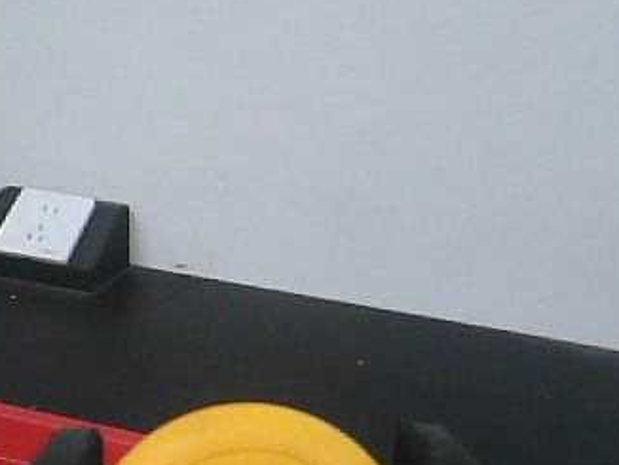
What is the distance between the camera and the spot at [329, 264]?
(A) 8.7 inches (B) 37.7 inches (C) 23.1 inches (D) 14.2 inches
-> B
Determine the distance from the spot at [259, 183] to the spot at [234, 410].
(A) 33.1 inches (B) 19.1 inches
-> A
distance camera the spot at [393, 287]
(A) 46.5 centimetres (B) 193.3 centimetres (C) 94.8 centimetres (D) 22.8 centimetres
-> C
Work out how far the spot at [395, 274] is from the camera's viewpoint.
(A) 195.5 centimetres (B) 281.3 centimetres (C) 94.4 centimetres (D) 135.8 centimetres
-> C
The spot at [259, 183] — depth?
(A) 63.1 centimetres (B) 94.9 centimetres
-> B
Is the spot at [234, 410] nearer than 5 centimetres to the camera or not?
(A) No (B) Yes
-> A
